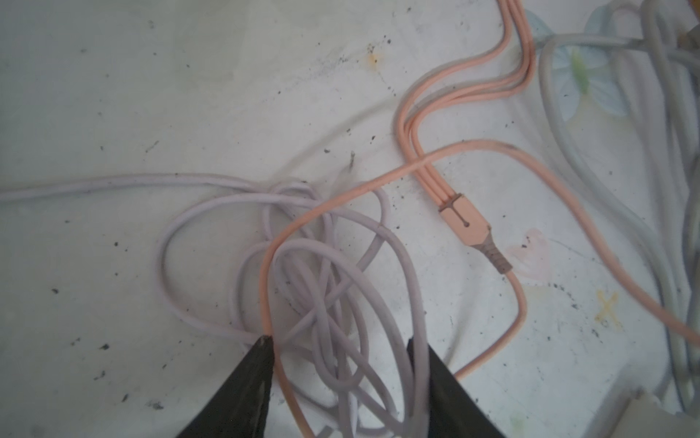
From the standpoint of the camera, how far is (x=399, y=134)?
141mm

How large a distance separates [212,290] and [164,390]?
4.1cm

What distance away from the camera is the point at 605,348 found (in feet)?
0.51

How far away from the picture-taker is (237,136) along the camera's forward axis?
12.2 centimetres

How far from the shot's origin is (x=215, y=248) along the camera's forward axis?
0.11 meters

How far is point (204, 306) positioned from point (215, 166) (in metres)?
0.06

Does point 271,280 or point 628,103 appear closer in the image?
point 271,280

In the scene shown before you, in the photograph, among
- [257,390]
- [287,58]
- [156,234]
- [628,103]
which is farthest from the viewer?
[628,103]

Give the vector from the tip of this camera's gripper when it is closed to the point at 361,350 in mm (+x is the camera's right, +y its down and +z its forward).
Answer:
(10, 13, 27)

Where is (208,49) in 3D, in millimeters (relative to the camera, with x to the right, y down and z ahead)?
(-67, -76, 124)

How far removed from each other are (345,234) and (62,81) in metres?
0.14

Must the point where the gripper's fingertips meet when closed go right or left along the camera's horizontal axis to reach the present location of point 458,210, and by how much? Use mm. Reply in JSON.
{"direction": "right", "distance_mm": 62}

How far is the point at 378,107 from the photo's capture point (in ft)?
0.46

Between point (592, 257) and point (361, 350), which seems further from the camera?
point (592, 257)

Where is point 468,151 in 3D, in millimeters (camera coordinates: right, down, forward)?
(78, -34, 150)

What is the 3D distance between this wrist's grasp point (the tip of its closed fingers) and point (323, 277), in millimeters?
31

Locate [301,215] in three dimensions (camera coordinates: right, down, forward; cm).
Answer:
(-2.0, 0.2, 12.0)

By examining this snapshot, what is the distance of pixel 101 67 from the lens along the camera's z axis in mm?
113

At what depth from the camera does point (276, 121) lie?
0.13m

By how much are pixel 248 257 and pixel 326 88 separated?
3.65 inches

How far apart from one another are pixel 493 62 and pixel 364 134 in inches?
4.18

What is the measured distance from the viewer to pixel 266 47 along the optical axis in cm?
13.0

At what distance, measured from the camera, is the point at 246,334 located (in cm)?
11.1

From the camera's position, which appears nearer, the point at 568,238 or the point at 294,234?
the point at 294,234

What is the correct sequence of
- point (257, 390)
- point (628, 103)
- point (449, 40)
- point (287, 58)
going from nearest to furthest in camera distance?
point (257, 390) < point (287, 58) < point (449, 40) < point (628, 103)

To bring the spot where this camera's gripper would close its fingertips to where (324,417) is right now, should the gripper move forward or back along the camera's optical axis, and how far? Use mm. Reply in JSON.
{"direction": "forward", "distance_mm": 21}

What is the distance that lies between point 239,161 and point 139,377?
9.6 cm
